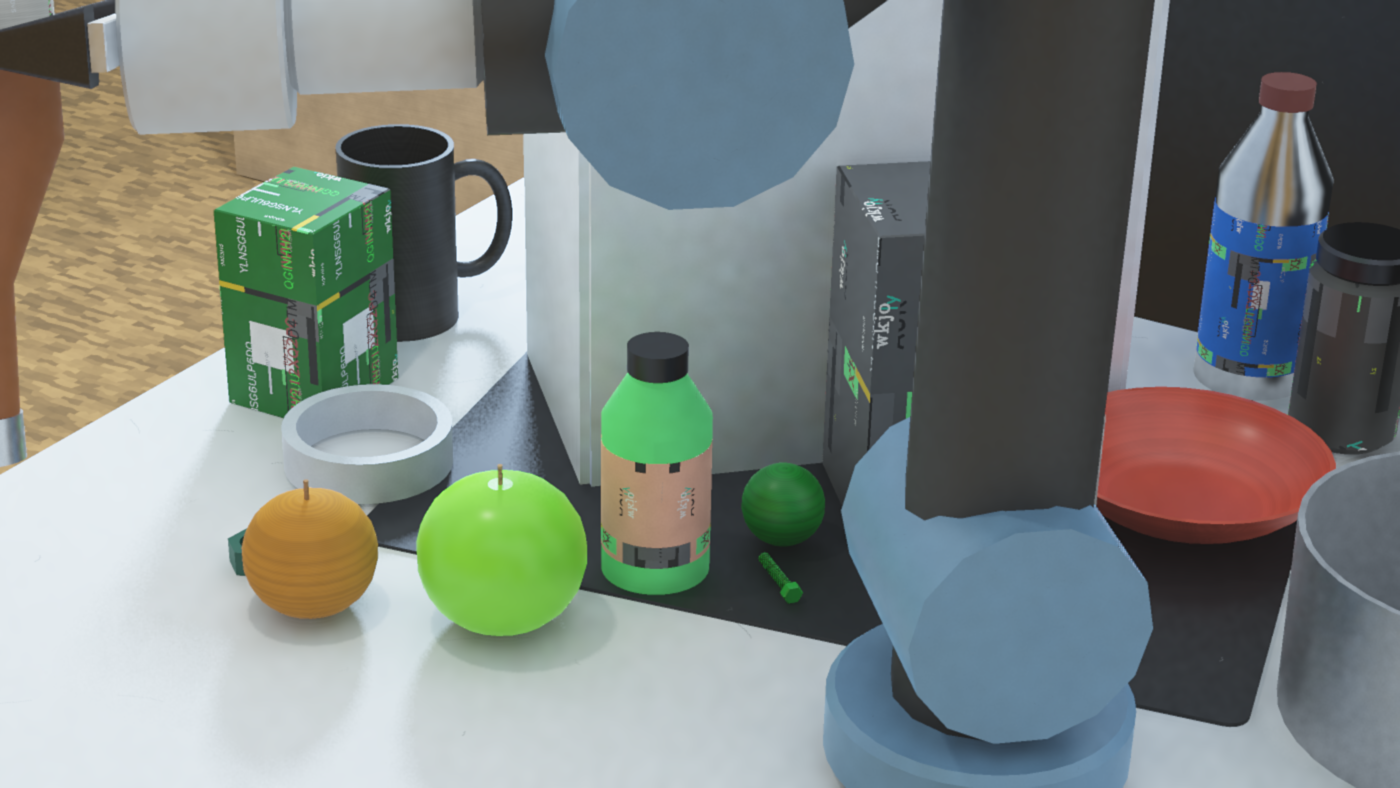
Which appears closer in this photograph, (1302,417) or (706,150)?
(706,150)

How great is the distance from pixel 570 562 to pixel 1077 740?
0.256 m

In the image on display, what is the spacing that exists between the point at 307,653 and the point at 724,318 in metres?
0.283

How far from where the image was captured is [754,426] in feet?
4.240

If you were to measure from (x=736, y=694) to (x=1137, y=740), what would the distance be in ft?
0.607

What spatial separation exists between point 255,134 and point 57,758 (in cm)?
267.3

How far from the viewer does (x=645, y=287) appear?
123.8 centimetres

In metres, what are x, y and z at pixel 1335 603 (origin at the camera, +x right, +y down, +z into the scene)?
(0.276, 0.091, 1.042)

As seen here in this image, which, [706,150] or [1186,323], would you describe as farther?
[1186,323]

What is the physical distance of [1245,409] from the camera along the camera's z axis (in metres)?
1.315

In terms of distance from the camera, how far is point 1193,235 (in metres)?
1.673

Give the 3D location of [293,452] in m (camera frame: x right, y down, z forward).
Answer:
(-0.215, 0.031, 1.269)

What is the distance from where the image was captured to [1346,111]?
1581mm

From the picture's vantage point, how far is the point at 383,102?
11.459 feet

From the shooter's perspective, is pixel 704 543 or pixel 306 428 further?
pixel 306 428

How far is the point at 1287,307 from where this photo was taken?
1.368 metres

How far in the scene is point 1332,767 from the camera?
107.1 centimetres

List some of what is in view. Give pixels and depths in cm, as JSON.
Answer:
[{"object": "jar", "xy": [1351, 340], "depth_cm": 130.1}, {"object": "bowl", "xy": [1204, 465], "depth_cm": 130.9}]
